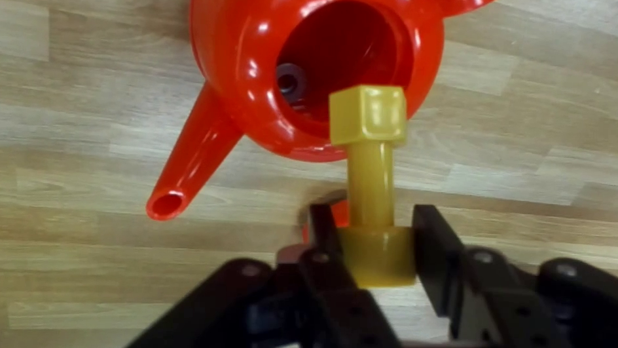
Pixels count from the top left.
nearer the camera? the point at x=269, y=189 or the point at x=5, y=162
The point at x=5, y=162.
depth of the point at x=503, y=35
Around 0.288 metres.
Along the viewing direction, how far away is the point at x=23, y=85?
Around 0.234 metres.
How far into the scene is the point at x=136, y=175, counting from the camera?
Around 0.276 metres.
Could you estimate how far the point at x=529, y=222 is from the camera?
Around 0.391 metres.
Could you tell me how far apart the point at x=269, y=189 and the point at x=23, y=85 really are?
Around 0.147 metres.
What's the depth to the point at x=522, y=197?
Around 0.372 metres.
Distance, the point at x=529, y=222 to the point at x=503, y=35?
Around 0.170 metres.
